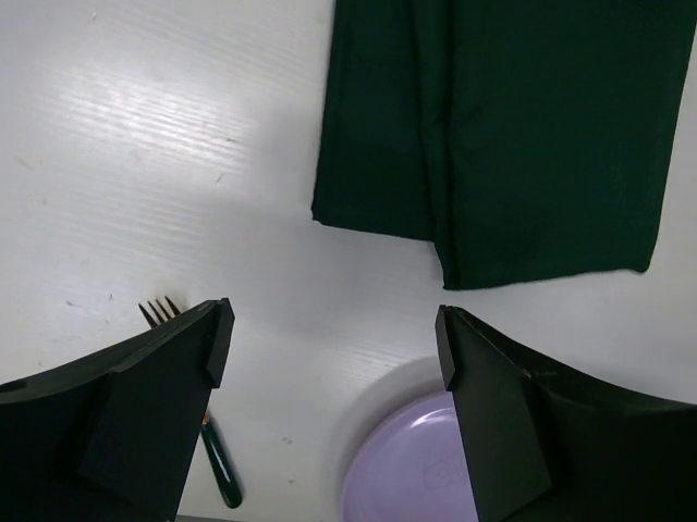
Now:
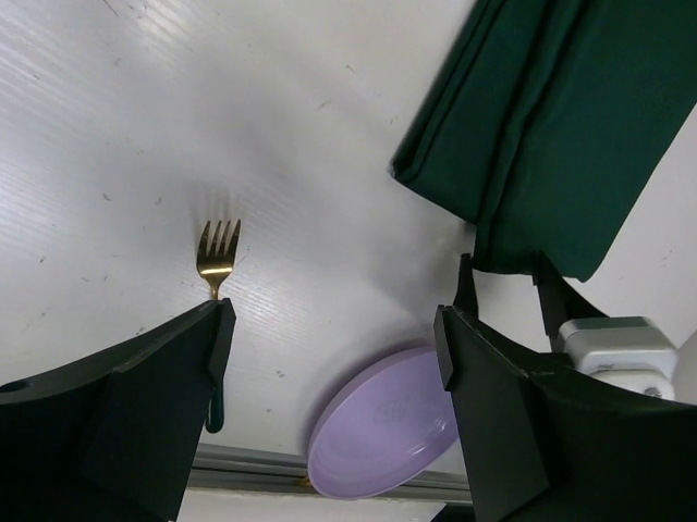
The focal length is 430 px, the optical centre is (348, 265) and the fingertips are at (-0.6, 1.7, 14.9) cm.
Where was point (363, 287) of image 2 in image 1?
[343, 336]
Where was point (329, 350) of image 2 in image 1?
[334, 408]
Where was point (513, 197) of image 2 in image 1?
[462, 201]
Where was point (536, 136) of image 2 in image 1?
[457, 130]
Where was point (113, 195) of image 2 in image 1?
[75, 300]
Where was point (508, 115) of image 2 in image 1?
[419, 122]
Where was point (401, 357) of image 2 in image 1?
[435, 403]
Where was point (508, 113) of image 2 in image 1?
[415, 120]
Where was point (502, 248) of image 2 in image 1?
[471, 259]
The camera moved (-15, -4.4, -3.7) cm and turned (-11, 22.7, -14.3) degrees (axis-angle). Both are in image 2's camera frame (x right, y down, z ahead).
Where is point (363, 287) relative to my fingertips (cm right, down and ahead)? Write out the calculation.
Match in image 1: (343, 336)
Lens distortion: small
With the camera's turn undone = (343, 336) rotated by (11, -22.7, 14.3) degrees = (156, 229)
Parallax in x = 156 − 363 = -207 px
Pixels from centre = 156 − 348 = -192 px
Depth = (focal length × move right − pixels from centre × move ahead) ÷ parallax = (430 × (-15) − (-192) × (-3.7)) ÷ (-207) = (-6450 − 710.4) ÷ (-207) = -7160.4 ÷ (-207) = 34.6 cm
Right of the camera = (x − centre x) × depth ÷ focal length = (363 − 348) × 34.6 ÷ 430 = 1.2 cm
Down from the camera = (y − centre y) × depth ÷ focal length = (287 − 265) × 34.6 ÷ 430 = 1.8 cm
From the fingertips = (right, down, depth) − fingertips = (1.2, 1.8, 34.6) − (-0.6, 1.7, 14.9) = (1.8, 0.1, 19.7) cm
If I closed now, would that point be between the fingertips? no
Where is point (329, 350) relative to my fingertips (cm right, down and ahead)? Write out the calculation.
Match in image 1: (334, 408)
Lens distortion: small
With the camera's turn undone = (334, 408) rotated by (11, -22.7, 14.3) degrees = (129, 301)
Parallax in x = 129 − 329 = -200 px
Pixels from centre = 129 − 348 = -219 px
Depth = (focal length × move right − pixels from centre × move ahead) ÷ parallax = (430 × (-15) − (-219) × (-3.7)) ÷ (-200) = (-6450 − 810.3) ÷ (-200) = -7260.3 ÷ (-200) = 36.3 cm
Right of the camera = (x − centre x) × depth ÷ focal length = (329 − 348) × 36.3 ÷ 430 = -1.6 cm
Down from the camera = (y − centre y) × depth ÷ focal length = (350 − 265) × 36.3 ÷ 430 = 7.2 cm
From the fingertips = (right, down, depth) − fingertips = (-1.6, 7.2, 36.3) − (-0.6, 1.7, 14.9) = (-1.0, 5.5, 21.4) cm
If I closed now, would that point be between the fingertips? no
